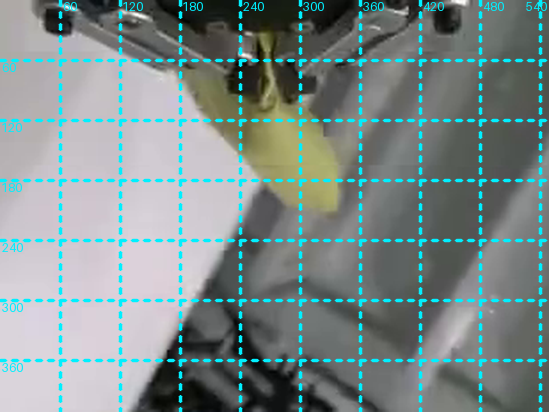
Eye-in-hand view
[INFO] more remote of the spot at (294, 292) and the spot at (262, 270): spot at (294, 292)
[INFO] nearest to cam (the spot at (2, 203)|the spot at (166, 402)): spot at (2, 203)
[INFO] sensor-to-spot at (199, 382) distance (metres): 1.22
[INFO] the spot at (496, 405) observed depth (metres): 1.33
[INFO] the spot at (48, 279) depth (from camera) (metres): 0.45
